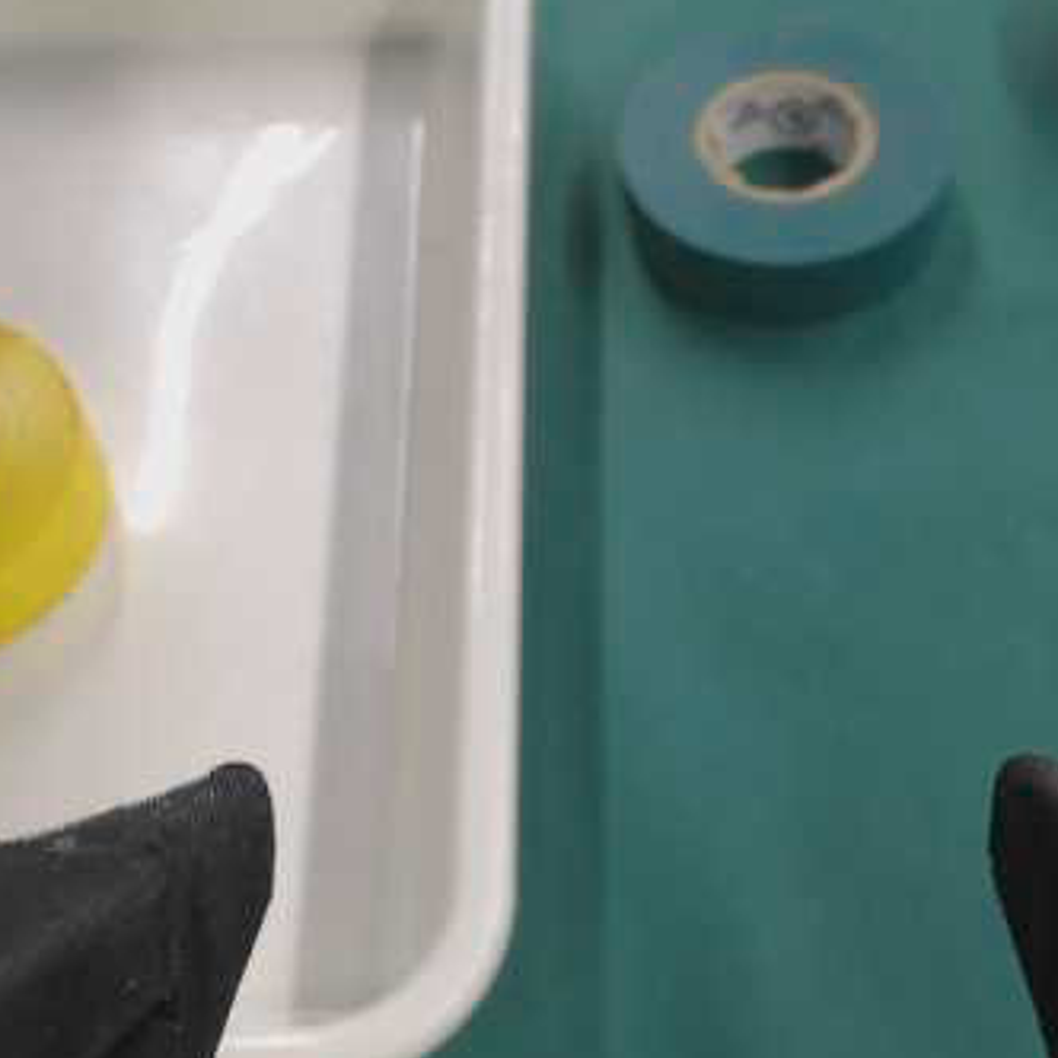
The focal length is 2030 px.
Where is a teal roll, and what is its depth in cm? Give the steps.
Position in the image: (791, 157)
Edge pixels: (629, 192), (953, 158)
Size in pixels = √((953 − 629)² + (192 − 158)²) = 326 px
True size ≈ 6.7 cm
Depth = focal length × true size ÷ size in pixels = 2030 × 6.7 ÷ 326 = 41.7 cm
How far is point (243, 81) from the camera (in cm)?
46.4
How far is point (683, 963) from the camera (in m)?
0.353
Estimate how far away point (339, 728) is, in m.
0.378
